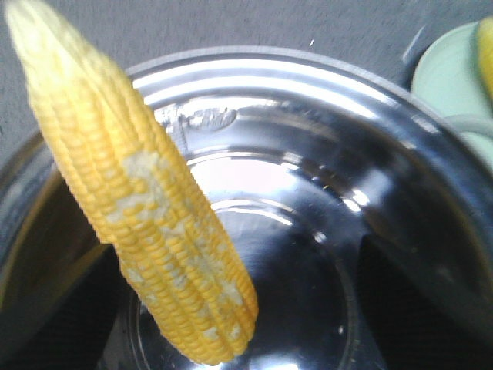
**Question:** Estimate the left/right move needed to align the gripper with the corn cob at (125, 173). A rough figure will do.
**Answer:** 4 centimeters to the left.

